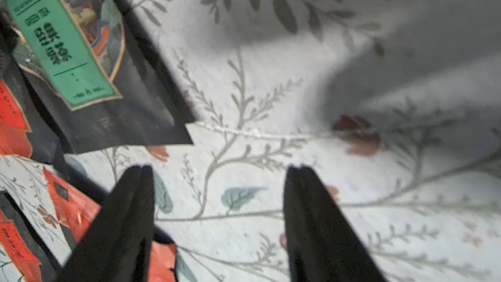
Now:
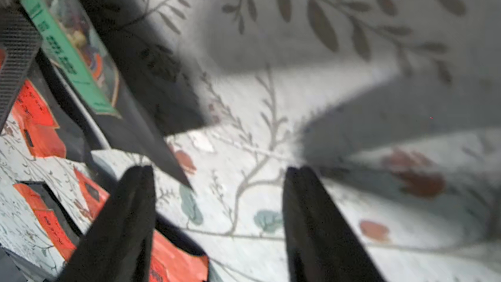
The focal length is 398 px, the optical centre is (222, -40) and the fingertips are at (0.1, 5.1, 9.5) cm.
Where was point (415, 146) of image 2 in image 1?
[357, 112]
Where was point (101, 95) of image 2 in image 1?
[96, 74]
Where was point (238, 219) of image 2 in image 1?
[206, 200]
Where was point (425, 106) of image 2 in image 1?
[365, 76]
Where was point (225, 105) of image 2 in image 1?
[199, 90]
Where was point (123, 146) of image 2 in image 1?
[97, 143]
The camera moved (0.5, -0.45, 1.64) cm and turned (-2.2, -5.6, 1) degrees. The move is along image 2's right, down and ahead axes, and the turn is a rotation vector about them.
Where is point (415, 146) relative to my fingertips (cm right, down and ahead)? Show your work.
Same point in image 1: (357, 112)
Lens distortion: small
Without the rotation = (357, 112) rotated by (2.2, 5.6, -1) degrees = (402, 98)
Disparity in y = 98 - 146 = -48 px
Pixels from centre = 98 - (-40) = 138 px
Depth = (focal length * move down - pixels from centre * move ahead) / disparity = (398 * (-0.45) - 138 * 1.64) / (-48) = (-179.1 - 226.32) / (-48) = -405.42 / (-48) = 8.4 cm
Right of the camera: about 4.1 cm
Down from the camera: about 3.7 cm
Offset = (right, down, depth) - fingertips = (4.1, 3.7, 8.4) - (0.1, 5.1, 9.5) = (4.0, -1.4, -1.1) cm
Is that point where the fingertips would close? maybe
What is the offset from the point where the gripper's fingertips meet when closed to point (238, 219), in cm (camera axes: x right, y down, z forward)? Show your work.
Same point in image 1: (206, 200)
Lens distortion: small
Without the rotation = (206, 200) rotated by (2.2, 5.6, -1) degrees = (249, 180)
Disparity in y = 180 - 219 = -39 px
Pixels from centre = 180 - (-40) = 220 px
Depth = (focal length * move down - pixels from centre * move ahead) / disparity = (398 * (-0.45) - 220 * 1.64) / (-39) = (-179.1 - 360.8) / (-39) = -539.9 / (-39) = 13.8 cm
Right of the camera: about 0.5 cm
Down from the camera: about 8.4 cm
Offset = (right, down, depth) - fingertips = (0.5, 8.4, 13.8) - (0.1, 5.1, 9.5) = (0.4, 3.3, 4.3) cm
Is that point where the fingertips would close? no
